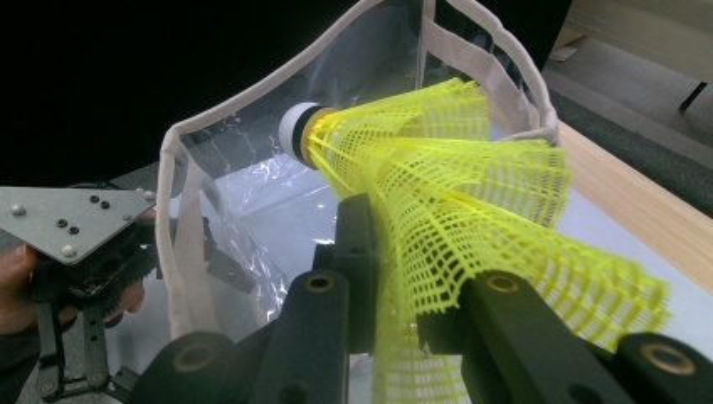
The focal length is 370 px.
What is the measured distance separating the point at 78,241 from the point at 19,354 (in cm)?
10.8

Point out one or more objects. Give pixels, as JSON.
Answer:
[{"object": "shuttlecock", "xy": [454, 186]}, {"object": "bag", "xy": [202, 211]}]

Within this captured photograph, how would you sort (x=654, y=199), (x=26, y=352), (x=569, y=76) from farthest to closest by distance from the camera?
(x=569, y=76)
(x=654, y=199)
(x=26, y=352)

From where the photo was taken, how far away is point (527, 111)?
238mm

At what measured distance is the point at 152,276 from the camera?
14.89 inches

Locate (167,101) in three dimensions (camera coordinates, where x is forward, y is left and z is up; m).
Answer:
(0.918, 0.476, 0.255)

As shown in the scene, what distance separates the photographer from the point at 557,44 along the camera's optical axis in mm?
1798

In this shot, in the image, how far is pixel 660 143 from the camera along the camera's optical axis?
1.345m

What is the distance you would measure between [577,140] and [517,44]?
1.050 feet

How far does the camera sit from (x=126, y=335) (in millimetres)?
339

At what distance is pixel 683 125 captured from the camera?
4.549ft

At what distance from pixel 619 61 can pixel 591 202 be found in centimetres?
175.6

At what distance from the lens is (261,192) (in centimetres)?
43.8

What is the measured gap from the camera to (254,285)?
1.008ft

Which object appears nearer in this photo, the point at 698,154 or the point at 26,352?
the point at 26,352

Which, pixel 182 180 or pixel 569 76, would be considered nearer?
pixel 182 180

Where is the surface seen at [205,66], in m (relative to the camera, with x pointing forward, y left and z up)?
(0.890, 0.366, 0.333)

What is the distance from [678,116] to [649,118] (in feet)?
0.336
